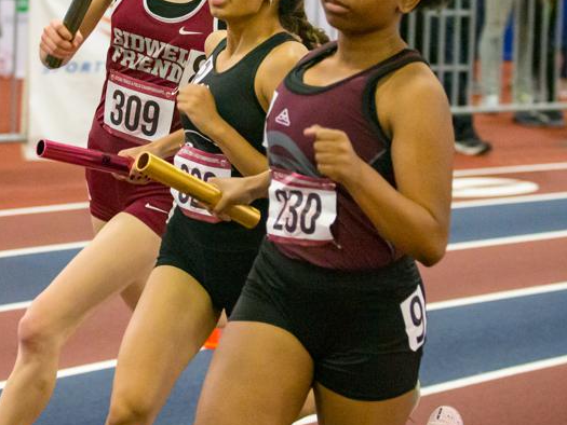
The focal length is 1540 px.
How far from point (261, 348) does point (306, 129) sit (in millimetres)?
575

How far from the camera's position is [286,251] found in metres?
4.05

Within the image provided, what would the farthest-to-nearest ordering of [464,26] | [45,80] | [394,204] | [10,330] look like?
1. [464,26]
2. [45,80]
3. [10,330]
4. [394,204]

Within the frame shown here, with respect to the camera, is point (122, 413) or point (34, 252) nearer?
point (122, 413)

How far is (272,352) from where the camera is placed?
3972 mm

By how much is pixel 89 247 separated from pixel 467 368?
2.66 meters

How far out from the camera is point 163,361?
4.40m

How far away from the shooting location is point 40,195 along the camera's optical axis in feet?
35.3

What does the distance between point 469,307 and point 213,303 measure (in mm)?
3755

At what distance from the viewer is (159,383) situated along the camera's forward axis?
437 cm

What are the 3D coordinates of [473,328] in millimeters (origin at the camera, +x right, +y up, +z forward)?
(943, -575, 7742)

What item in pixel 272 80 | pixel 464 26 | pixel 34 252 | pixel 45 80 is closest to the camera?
pixel 272 80

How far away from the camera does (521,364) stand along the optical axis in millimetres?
7168

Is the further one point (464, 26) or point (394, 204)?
point (464, 26)

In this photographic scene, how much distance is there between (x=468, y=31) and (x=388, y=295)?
9.48m

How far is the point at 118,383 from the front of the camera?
14.3ft

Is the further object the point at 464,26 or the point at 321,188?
the point at 464,26

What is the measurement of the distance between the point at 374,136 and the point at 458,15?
8.87 metres

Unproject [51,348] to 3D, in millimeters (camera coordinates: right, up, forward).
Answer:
(-715, -421, 4733)

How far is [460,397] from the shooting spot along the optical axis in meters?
6.63

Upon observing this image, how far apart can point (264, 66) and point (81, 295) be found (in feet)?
3.02

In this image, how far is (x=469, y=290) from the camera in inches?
334

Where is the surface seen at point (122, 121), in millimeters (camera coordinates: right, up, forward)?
(-546, 309, 5193)
